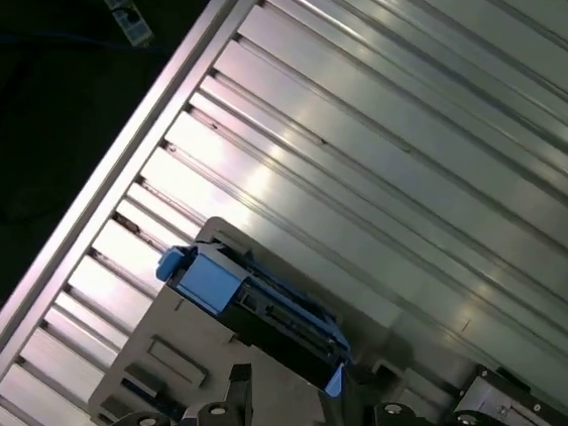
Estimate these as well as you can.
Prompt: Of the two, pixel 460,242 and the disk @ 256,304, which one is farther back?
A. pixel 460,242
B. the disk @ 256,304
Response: A

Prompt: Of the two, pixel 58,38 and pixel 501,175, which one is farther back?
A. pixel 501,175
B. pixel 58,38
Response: B

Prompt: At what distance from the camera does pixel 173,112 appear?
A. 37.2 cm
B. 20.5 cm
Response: A

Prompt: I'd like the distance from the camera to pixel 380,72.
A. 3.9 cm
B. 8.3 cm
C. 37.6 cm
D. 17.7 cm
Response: C

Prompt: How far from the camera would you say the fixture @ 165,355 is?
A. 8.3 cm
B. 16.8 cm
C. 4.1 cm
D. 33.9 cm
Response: D

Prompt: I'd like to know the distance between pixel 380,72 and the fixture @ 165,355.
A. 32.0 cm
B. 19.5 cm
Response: A

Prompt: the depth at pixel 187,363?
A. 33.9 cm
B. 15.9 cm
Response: A

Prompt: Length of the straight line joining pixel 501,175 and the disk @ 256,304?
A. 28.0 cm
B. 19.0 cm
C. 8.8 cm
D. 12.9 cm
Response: A

